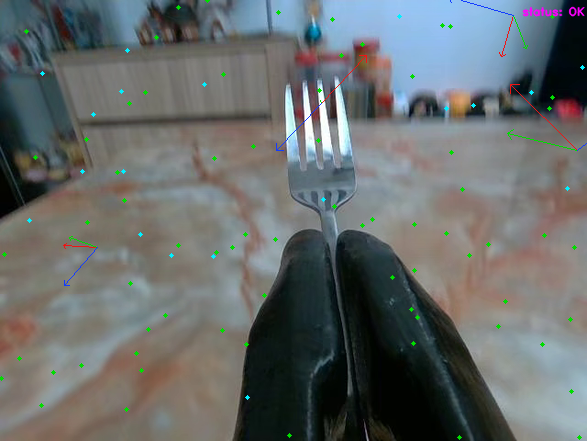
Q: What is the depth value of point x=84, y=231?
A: 16.1 inches
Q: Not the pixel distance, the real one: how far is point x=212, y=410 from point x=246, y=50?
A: 34.0 inches
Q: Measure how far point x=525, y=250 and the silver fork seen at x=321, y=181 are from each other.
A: 11.2 inches
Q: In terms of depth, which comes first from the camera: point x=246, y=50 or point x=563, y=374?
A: point x=563, y=374
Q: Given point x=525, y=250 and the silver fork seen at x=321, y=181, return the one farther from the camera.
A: point x=525, y=250
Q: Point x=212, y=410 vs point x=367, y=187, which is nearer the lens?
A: point x=212, y=410
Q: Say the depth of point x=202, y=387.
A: 8.5 inches
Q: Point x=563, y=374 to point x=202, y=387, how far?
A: 8.1 inches
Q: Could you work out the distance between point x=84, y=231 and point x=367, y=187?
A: 13.2 inches
